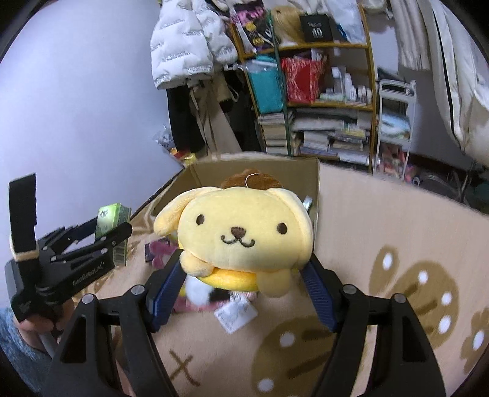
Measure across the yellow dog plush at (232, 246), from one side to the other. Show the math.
Physical span ~ 6.1 cm
Opposite edges: (231, 289), (235, 187)
Span in pixels = sqrt((235 - 231)**2 + (289 - 187)**2) = 102 px
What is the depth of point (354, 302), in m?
0.063
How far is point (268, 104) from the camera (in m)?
0.937
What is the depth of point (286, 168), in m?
0.298
